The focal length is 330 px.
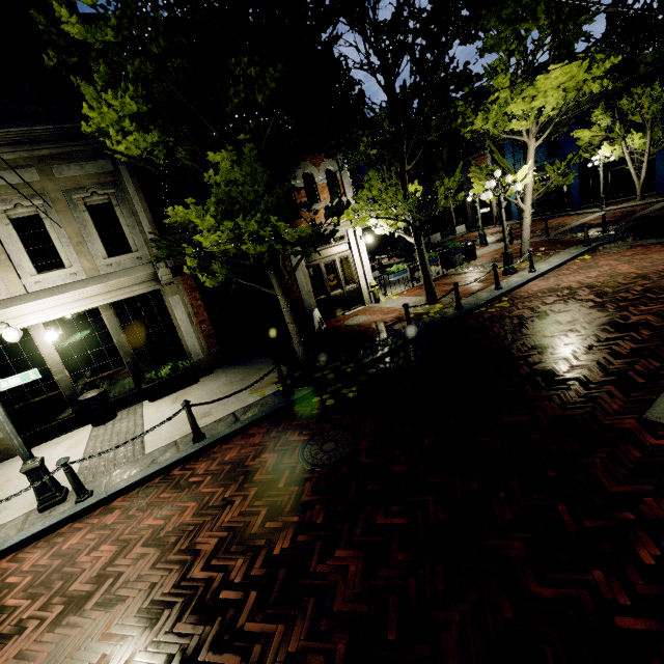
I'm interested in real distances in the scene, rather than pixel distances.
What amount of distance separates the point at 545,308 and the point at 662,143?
23.4 metres

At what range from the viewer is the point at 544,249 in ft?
49.5

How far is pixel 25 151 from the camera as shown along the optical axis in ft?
25.8

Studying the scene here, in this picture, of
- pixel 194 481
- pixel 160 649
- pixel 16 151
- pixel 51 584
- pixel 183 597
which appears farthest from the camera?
pixel 16 151

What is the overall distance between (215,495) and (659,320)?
8807mm

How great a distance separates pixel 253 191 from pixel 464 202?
34.5 metres

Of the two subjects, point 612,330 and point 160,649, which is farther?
point 612,330

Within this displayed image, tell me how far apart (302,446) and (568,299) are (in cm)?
805

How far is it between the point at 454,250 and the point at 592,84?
23.1ft

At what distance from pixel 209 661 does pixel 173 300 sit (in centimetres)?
874

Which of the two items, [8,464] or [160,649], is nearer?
[160,649]

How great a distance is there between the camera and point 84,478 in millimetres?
6398

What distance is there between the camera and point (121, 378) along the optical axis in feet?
31.4

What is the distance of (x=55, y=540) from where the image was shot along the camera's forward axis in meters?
5.12

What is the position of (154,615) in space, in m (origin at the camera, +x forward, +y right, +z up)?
(3.52, -1.88, -3.00)

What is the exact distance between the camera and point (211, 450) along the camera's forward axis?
6.40 meters

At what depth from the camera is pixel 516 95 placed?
1034 cm

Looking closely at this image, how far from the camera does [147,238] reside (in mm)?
9344

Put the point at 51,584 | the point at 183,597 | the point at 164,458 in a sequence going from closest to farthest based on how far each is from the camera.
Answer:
the point at 183,597 → the point at 51,584 → the point at 164,458

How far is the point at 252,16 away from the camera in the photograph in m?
5.64

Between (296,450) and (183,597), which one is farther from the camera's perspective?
(296,450)

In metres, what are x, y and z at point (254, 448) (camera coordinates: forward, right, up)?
(6.06, -1.41, -2.13)

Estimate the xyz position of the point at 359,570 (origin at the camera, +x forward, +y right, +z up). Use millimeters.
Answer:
(3383, 280, -2426)
